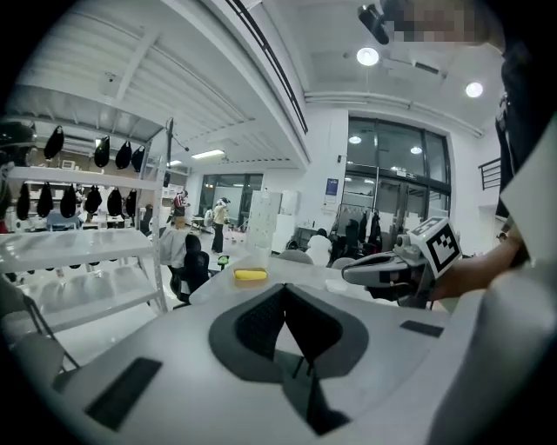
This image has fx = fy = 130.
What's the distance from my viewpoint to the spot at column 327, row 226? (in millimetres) 3379 mm
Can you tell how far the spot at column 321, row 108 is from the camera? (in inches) 128.9 in
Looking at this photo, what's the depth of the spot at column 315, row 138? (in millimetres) 3435 mm
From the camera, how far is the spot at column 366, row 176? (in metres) 3.173 m
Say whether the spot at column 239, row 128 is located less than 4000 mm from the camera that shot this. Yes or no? yes
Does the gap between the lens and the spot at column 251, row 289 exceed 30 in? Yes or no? no
